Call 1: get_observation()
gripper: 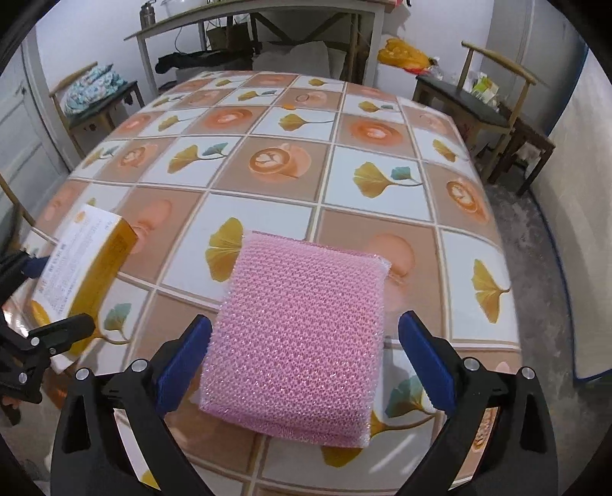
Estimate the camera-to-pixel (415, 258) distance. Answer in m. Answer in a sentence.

Measured from the camera, pixel (415, 258) is 0.157 metres away.

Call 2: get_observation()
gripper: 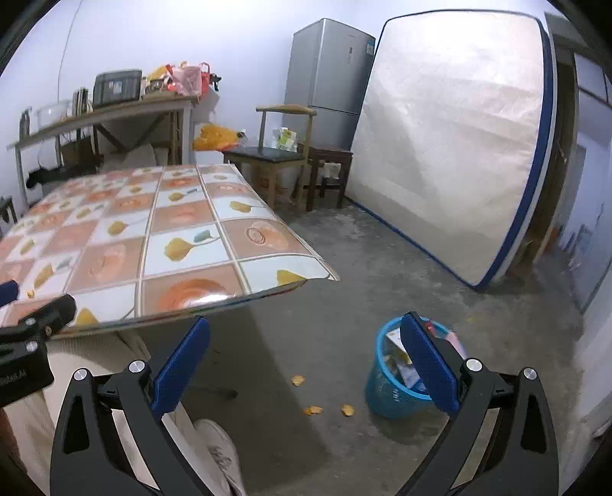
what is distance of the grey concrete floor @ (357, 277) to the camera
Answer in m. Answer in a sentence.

Along the camera's viewing axis, the grey concrete floor @ (357, 277) is 1.048 metres out.

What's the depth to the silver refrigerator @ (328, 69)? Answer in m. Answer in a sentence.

The z-distance from the camera to the silver refrigerator @ (328, 69) is 1.497 metres.

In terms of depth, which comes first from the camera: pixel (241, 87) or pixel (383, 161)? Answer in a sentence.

The nearer to the camera, of pixel (241, 87) and pixel (383, 161), is pixel (383, 161).

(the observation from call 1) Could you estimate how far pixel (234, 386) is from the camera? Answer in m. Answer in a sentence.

Along the camera's viewing axis, pixel (234, 386) is 0.092 metres out.

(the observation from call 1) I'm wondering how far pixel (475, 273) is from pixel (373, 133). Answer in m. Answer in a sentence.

A straight line from pixel (373, 133) to pixel (475, 273) would be 0.202 metres long.

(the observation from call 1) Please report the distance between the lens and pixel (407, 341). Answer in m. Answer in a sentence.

Measured from the camera, pixel (407, 341) is 0.101 metres away.

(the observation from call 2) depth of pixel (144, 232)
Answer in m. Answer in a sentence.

The camera is separated from pixel (144, 232) by 0.258 metres.

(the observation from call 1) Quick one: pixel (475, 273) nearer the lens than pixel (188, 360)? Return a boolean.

False

